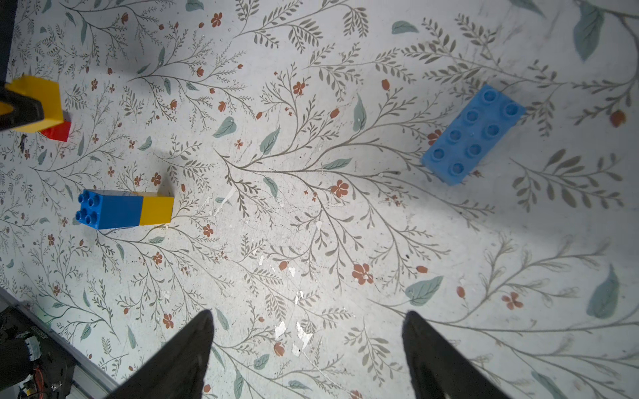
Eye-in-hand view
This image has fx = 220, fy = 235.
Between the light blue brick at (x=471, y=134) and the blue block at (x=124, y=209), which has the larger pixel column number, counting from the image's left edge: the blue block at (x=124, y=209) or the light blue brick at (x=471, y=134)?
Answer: the light blue brick
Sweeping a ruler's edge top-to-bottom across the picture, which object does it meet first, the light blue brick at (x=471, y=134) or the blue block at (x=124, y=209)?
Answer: the light blue brick
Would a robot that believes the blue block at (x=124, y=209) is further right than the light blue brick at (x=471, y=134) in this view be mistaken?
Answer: yes
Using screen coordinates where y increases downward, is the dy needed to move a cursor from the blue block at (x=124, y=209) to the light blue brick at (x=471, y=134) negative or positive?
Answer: negative
